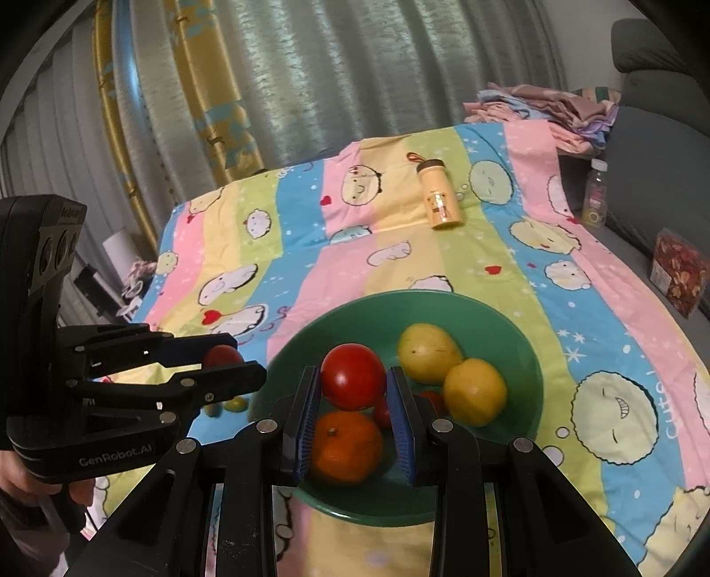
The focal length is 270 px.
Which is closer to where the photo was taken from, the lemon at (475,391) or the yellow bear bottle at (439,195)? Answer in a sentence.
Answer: In this photo, of the lemon at (475,391) and the yellow bear bottle at (439,195), the one closer to the camera is the lemon.
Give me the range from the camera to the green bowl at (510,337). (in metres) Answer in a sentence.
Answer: Seen from the camera, the green bowl at (510,337) lies at a depth of 0.188 m.
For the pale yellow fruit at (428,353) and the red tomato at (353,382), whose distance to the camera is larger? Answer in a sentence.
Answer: Looking at the pale yellow fruit at (428,353) and the red tomato at (353,382), the one further back is the pale yellow fruit.
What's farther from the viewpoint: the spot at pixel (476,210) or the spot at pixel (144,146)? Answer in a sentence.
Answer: Comparing how far the spot at pixel (476,210) and the spot at pixel (144,146) are from the camera, the farther is the spot at pixel (144,146).
